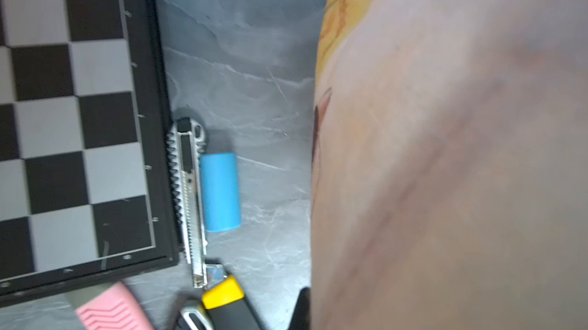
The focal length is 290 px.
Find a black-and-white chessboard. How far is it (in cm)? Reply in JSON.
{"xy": [27, 87], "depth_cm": 19.6}
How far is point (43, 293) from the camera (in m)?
0.189
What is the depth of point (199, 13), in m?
0.259
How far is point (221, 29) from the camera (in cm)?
26.2
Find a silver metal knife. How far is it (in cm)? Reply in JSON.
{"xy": [189, 198], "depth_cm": 23.0}
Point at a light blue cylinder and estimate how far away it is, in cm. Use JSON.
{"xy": [219, 192], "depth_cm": 22.9}
